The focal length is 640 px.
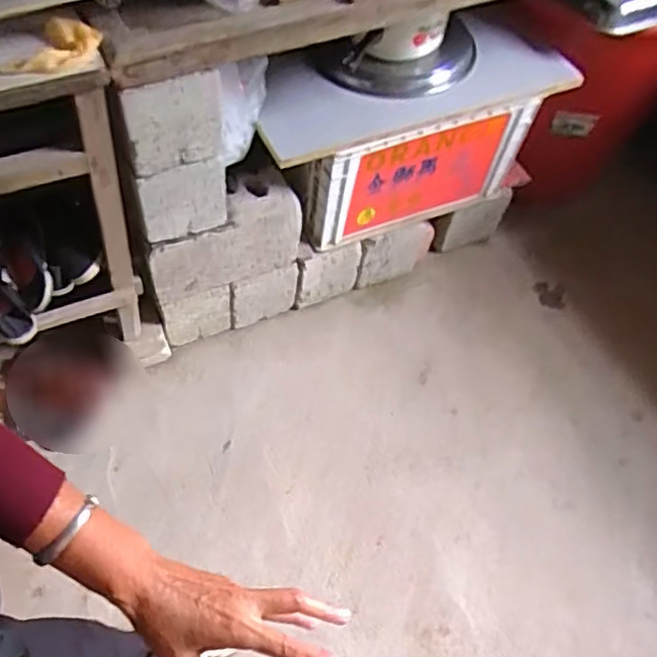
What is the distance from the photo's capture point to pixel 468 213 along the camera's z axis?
1686mm

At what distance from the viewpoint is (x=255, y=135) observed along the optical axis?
4.223ft

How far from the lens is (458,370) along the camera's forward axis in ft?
5.027

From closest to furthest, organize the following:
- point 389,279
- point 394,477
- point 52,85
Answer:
point 52,85 → point 394,477 → point 389,279

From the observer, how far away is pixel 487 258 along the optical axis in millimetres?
1734

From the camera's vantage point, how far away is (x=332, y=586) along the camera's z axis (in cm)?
117.7

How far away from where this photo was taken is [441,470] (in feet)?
4.491

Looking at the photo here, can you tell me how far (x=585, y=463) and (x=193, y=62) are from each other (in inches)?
42.70

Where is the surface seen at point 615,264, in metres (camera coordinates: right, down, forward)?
(0.732, -0.147, 1.860)

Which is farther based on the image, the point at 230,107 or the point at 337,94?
the point at 337,94

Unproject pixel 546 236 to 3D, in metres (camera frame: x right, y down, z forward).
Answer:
(0.551, -0.222, 1.835)

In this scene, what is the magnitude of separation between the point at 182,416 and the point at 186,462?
11.2 cm

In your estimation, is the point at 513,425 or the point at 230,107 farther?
the point at 513,425

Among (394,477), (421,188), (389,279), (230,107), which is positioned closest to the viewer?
(230,107)

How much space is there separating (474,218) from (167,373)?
0.849m

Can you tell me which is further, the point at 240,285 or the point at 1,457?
the point at 240,285

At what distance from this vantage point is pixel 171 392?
4.605ft

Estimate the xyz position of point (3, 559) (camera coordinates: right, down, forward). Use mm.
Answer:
(-618, 439, 1083)

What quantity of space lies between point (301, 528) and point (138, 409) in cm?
44.5

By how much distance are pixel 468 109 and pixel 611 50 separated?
0.362 meters

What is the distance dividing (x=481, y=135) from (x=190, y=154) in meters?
0.661

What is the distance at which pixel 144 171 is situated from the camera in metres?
1.097

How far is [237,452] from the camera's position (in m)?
1.338
